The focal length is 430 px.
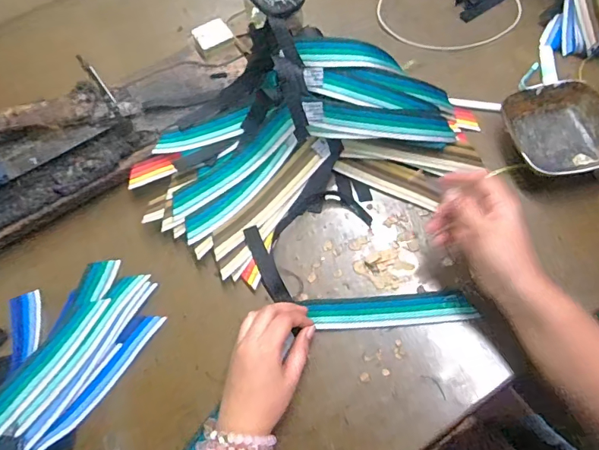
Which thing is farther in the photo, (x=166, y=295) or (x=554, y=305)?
(x=166, y=295)

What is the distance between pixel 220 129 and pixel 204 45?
16.0cm

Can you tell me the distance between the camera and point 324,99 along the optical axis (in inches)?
19.87

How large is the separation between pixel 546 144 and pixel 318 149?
288 mm

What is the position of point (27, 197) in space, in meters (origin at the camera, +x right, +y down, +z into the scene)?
(-0.329, -0.035, 0.556)

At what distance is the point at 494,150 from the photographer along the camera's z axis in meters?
0.53

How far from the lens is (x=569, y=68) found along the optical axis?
579mm

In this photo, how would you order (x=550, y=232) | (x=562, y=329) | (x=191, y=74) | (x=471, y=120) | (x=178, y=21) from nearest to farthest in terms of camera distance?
(x=562, y=329)
(x=550, y=232)
(x=471, y=120)
(x=191, y=74)
(x=178, y=21)

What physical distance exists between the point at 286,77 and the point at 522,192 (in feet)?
1.02

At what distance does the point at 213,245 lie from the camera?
512mm

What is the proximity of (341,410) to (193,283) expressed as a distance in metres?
0.21

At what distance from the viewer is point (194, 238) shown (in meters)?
0.51

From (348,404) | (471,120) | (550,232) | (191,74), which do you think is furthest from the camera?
(191,74)

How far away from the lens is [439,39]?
2.095ft

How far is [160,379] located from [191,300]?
8.6cm

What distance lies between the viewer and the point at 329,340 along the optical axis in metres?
0.46

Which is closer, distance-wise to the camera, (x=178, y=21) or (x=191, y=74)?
(x=191, y=74)

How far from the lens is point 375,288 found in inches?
18.81

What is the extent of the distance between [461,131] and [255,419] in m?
0.41

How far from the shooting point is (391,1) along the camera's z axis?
665 mm

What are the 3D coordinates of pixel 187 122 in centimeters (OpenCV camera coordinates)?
(-14.2, -13.1, 56.1)

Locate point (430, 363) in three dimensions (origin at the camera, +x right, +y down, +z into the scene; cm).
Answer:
(13.4, 14.0, 43.4)

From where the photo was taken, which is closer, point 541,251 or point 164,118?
point 541,251
